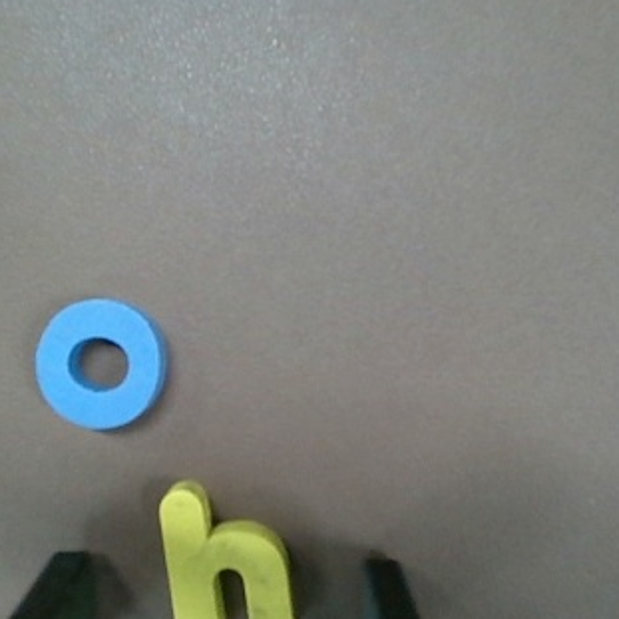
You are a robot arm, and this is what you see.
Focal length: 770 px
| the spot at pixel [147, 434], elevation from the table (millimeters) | 0 |
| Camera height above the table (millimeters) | 153 |
